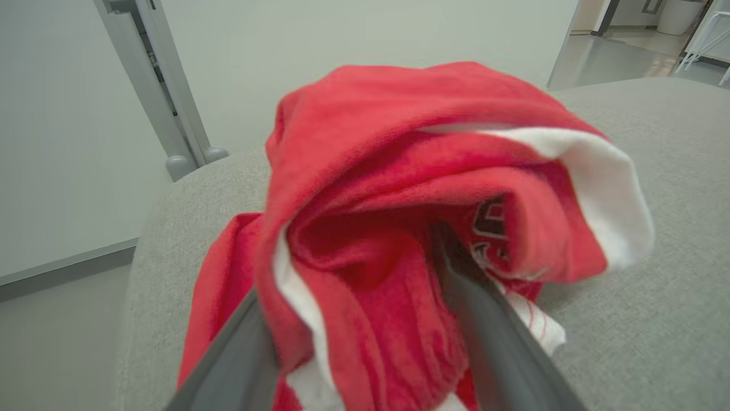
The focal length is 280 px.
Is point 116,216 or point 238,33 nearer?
point 238,33

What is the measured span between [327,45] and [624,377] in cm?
62.0

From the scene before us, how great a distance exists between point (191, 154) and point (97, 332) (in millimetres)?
419

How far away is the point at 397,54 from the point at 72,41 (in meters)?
0.560

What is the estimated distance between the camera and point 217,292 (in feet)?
0.388

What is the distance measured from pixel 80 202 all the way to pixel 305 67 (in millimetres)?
501

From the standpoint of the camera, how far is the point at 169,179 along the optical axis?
0.551 metres

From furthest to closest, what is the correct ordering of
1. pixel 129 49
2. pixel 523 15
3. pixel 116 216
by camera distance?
pixel 523 15 → pixel 116 216 → pixel 129 49

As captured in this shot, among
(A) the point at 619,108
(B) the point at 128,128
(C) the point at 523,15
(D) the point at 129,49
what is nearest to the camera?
(A) the point at 619,108

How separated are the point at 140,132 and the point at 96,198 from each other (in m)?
0.162

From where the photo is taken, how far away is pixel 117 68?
0.422m

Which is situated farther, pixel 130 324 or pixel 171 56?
pixel 171 56

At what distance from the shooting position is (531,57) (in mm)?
764

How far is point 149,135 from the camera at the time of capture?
1.623 feet

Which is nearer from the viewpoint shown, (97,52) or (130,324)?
(130,324)

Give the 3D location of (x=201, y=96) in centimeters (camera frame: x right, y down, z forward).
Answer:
(-29.8, -23.6, 49.7)

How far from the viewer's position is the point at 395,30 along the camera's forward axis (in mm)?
571

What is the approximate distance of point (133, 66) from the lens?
0.430m

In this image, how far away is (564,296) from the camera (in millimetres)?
162

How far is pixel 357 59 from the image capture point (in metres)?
0.569

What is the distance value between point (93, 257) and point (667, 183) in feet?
3.033

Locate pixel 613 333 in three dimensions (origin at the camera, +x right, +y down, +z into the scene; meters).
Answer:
(0.134, 0.058, 0.145)

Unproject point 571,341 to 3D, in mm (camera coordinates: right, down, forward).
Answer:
(109, 61, 144)
